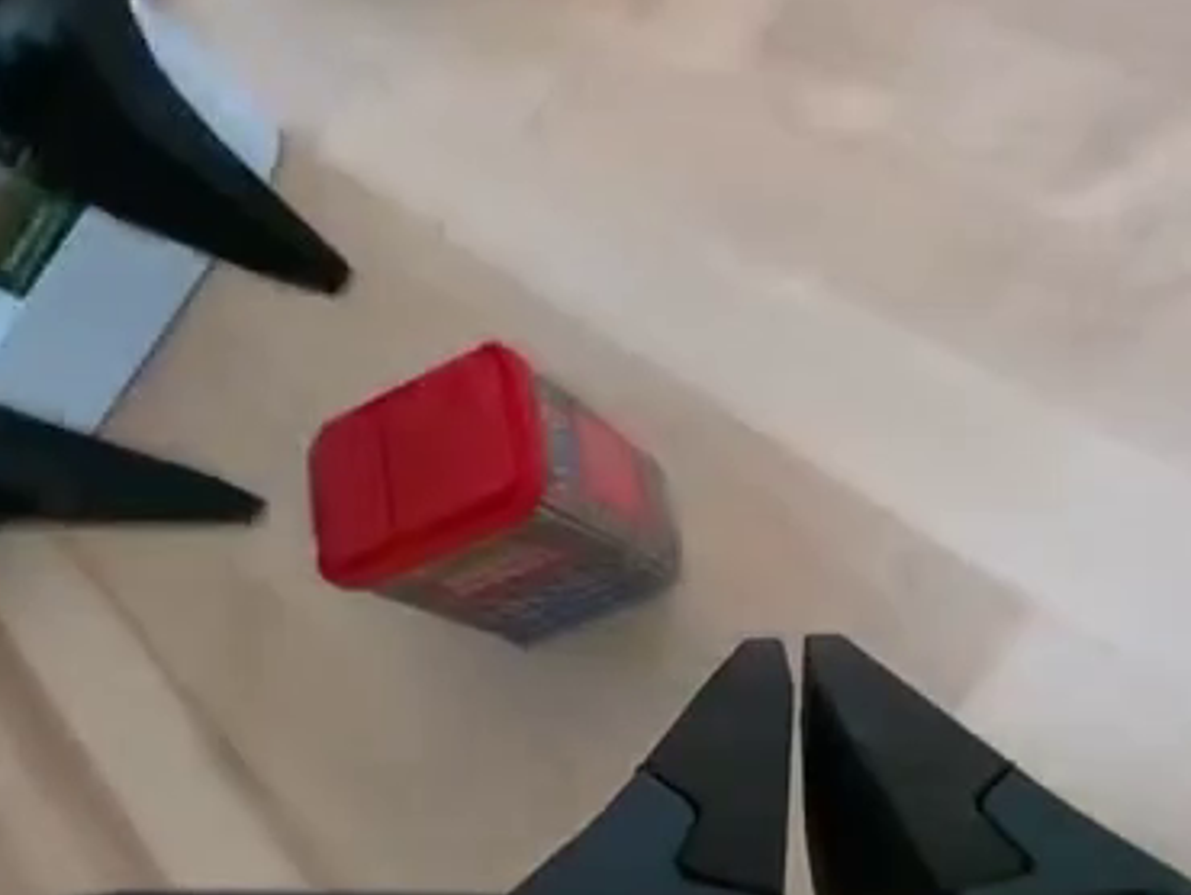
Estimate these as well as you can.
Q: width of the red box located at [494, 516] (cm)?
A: Maybe 8.7 centimeters.
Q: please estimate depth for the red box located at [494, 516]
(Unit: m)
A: The red box located at [494, 516] sits about 0.241 meters away.
